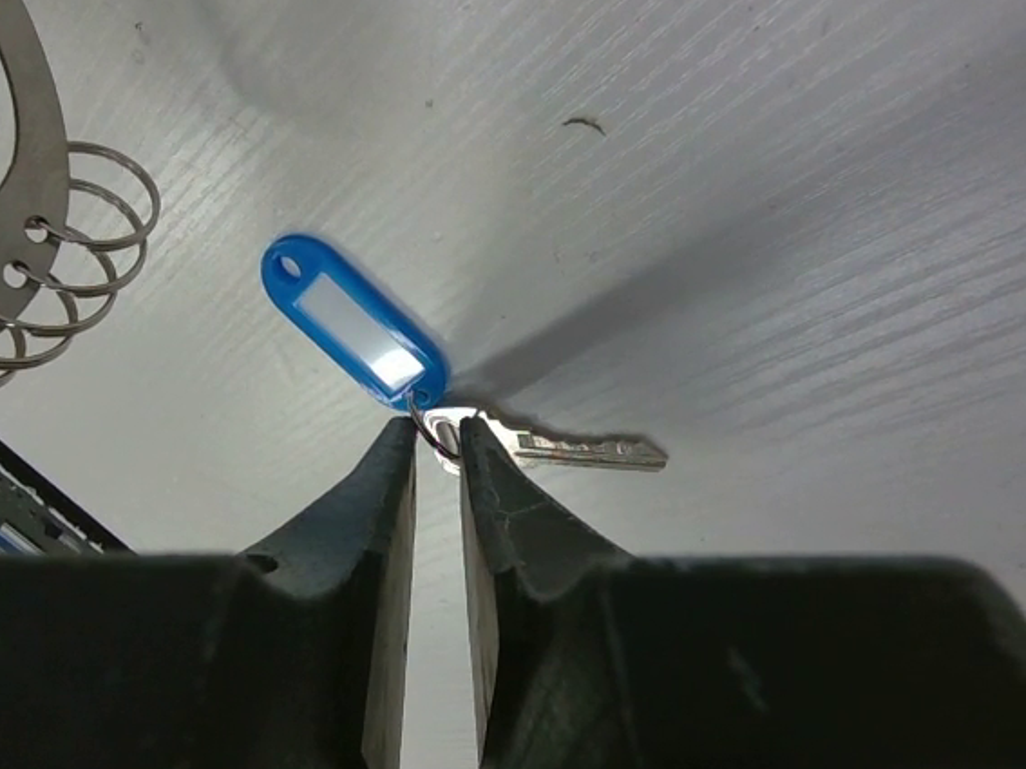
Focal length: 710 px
Which way should the blue tag @ (315, 288) be pushed to move it toward the nearest side edge of the photo, right or left? Answer: left
If the photo were rotated 180 degrees, which side would the blue tag @ (315, 288) end up on, left or right? Answer: right
